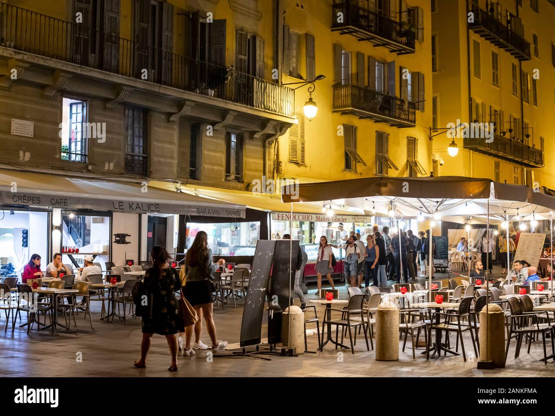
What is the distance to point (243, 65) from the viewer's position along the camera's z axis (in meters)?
24.4

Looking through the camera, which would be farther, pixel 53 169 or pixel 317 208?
pixel 317 208

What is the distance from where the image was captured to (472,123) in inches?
1480

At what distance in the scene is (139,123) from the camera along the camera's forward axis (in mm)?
21380

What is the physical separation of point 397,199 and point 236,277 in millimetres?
6346

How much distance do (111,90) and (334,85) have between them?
11.0m

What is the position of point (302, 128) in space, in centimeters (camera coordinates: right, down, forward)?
(94, -297, 2692)

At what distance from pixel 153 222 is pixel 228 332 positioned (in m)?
10.6

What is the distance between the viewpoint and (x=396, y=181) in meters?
11.2

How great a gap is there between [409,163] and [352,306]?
849 inches

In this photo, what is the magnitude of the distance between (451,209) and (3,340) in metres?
9.86

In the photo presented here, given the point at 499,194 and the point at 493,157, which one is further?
the point at 493,157

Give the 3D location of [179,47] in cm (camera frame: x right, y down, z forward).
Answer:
(-300, -496, 2221)

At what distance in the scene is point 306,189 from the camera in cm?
1160

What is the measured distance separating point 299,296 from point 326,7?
15.4 meters

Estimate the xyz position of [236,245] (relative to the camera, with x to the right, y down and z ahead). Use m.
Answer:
(-1.38, 1.26, 24.09)

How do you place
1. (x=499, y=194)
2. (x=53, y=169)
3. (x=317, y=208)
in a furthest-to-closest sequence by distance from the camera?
(x=317, y=208) → (x=53, y=169) → (x=499, y=194)

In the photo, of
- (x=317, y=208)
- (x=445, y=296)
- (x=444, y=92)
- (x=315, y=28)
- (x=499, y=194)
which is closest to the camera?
(x=499, y=194)

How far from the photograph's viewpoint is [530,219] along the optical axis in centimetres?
2047

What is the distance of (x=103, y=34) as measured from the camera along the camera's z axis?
19.4 meters

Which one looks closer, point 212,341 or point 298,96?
point 212,341

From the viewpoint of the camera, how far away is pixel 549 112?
50489 millimetres

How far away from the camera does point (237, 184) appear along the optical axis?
958 inches
